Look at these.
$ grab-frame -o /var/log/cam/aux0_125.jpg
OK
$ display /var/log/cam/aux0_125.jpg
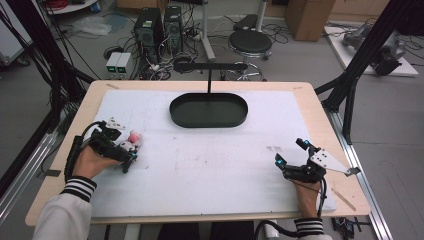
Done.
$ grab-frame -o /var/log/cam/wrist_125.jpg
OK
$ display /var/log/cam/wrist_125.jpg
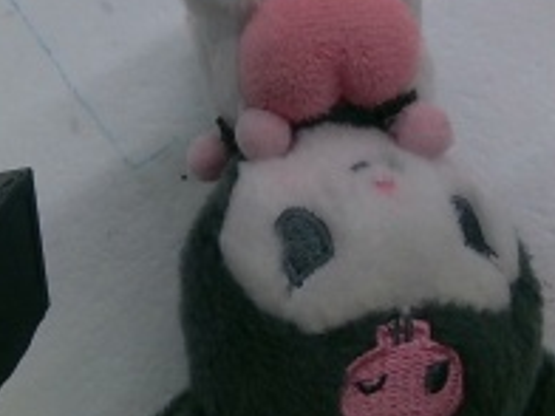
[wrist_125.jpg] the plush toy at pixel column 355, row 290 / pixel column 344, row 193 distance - 1.5 centimeters.
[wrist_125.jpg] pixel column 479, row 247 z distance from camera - 9.4 centimeters.
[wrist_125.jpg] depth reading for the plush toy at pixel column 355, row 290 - 8.7 centimeters.
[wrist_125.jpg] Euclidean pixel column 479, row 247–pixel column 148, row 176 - 8.6 centimeters.
